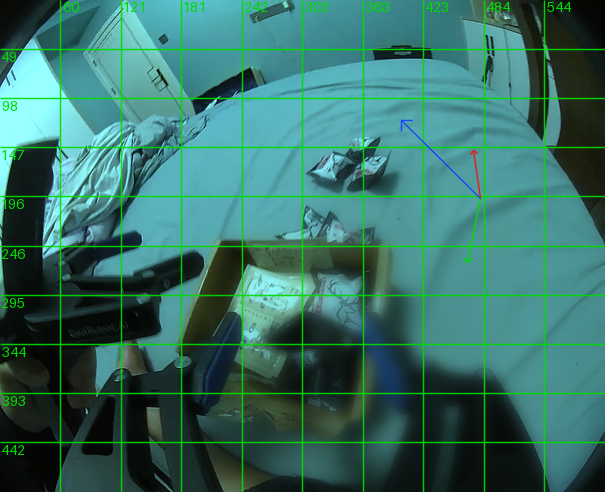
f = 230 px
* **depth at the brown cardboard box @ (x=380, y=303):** 14.1 centimeters.
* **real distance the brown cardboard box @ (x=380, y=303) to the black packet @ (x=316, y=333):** 4.8 centimeters.
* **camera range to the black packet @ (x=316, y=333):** 15.3 centimeters.
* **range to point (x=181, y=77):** 162.8 centimeters.
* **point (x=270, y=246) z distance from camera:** 20.0 centimeters.
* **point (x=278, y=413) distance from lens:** 12.1 centimeters.
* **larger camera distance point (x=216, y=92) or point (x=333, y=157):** Point (x=216, y=92).
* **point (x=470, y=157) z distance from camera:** 27.2 centimeters.
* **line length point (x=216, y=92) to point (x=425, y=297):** 232.8 centimeters.
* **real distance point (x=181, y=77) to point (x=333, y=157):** 248.1 centimeters.
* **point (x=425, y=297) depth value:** 20.2 centimeters.
